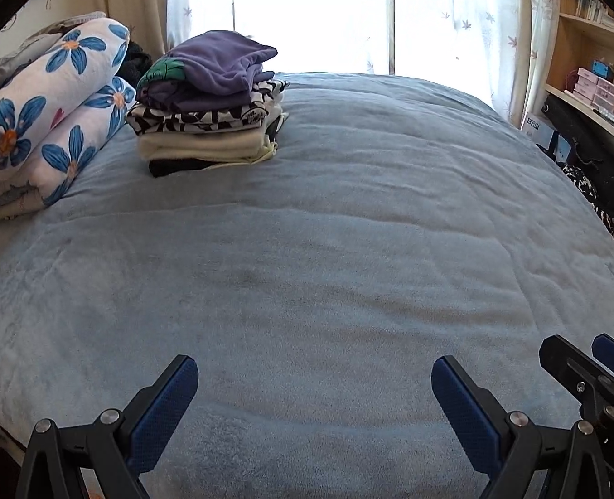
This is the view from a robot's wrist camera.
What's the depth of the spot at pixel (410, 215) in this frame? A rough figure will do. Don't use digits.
three hundred eighty millimetres
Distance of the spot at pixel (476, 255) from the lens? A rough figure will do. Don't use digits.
three hundred twenty-three millimetres
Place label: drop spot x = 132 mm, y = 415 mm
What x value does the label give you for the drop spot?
132 mm
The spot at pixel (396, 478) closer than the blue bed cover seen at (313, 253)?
yes
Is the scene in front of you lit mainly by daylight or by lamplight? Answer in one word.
Daylight
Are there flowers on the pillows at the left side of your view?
Yes, blue flowers.
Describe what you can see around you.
A bed with a plain grey-blue cover fills most of the view, with a stack of folded cloth items and some floral pillows towards the far left. Behind it are bright windows with light curtains, and a wooden shelf stands on the right. Parts of a black and dark blue gripper show along the bottom and right edges.
